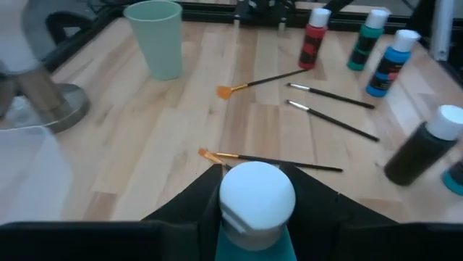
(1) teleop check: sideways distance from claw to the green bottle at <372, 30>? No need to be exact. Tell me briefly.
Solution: Just about 9 in right.
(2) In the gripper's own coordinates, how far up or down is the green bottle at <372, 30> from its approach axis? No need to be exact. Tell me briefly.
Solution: Approximately 3 in up.
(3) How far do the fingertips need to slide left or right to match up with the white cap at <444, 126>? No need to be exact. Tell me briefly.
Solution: Looks like 7 in right.
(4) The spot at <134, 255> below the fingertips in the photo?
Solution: Yes.
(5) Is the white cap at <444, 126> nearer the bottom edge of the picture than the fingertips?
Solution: No.
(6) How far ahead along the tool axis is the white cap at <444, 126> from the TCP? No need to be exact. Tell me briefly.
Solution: Around 4 in forward.
